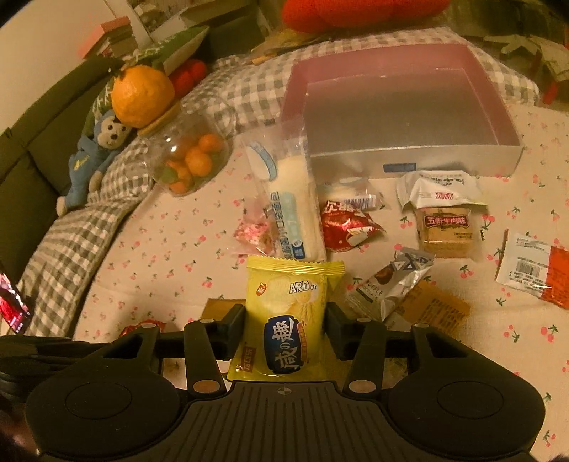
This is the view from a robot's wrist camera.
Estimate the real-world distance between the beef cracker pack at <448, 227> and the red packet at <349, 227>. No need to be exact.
3 in
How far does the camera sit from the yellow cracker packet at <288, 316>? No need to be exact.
5 in
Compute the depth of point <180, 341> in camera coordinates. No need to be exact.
3 in
